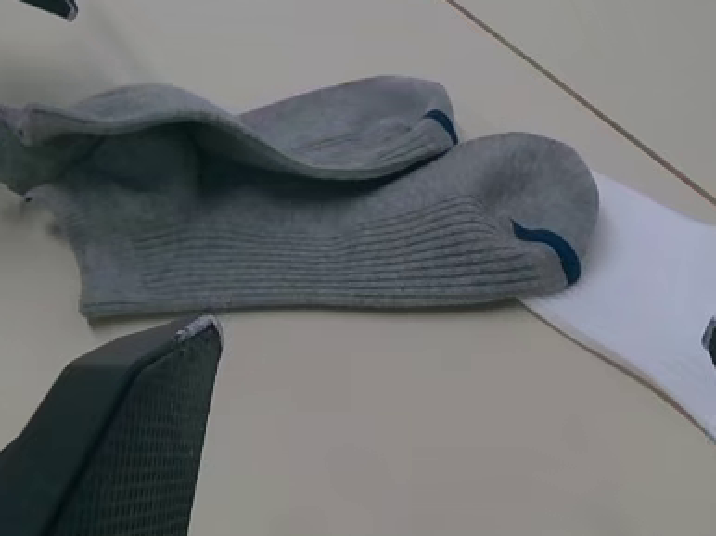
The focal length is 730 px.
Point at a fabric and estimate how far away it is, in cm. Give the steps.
Pixel: (191, 206)
Opposite edges: (44, 204), (595, 186)
Apparent size = √((595 - 44)² + (204 - 186)²) = 551 px
True size ≈ 19.6 cm
Depth = focal length · true size / apparent size = 730 · 19.6 / 551 = 26.0 cm
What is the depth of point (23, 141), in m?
0.242
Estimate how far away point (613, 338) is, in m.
0.231
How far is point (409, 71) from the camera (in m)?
0.355
